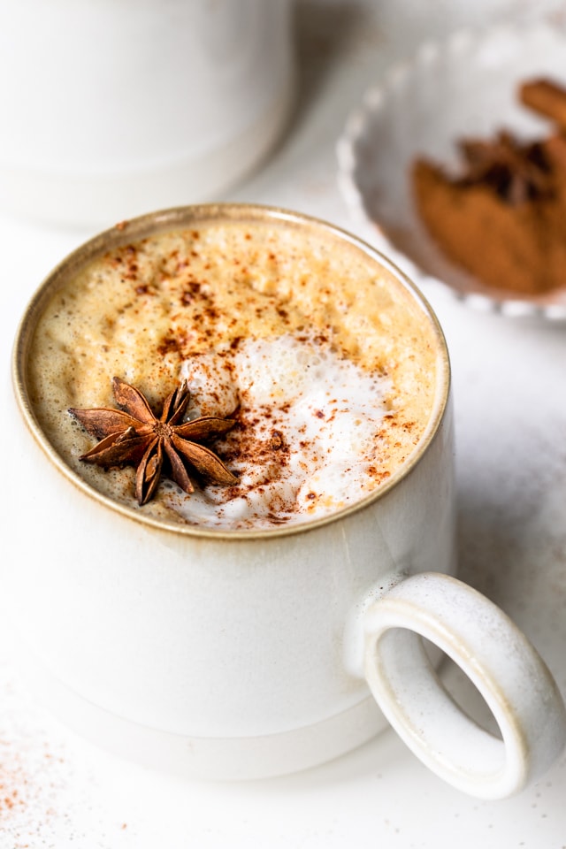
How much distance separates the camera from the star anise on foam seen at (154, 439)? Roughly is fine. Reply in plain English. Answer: It's 322 mm away.
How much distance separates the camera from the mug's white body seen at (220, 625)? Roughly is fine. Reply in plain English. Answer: It's 305 mm away.
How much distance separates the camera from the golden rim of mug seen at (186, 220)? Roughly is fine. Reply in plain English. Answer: It's 351 mm away.
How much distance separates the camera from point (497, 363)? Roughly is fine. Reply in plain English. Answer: It's 434 mm away.
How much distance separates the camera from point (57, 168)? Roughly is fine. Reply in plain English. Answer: It's 436 mm away.
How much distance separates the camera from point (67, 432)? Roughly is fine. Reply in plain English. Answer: It's 318 mm away.
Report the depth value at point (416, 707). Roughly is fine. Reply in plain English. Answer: The depth is 319 mm.
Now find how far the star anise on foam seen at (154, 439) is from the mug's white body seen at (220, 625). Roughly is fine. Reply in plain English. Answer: Around 38 mm, point to point.
